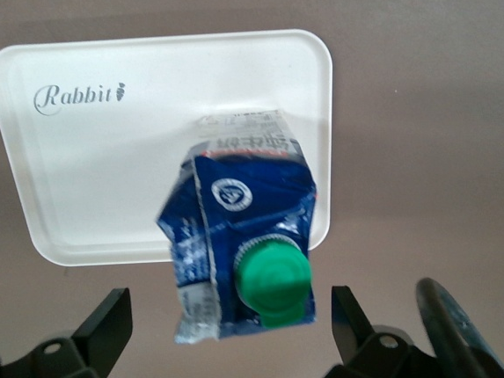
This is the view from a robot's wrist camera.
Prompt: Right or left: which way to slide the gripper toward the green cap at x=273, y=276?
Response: right

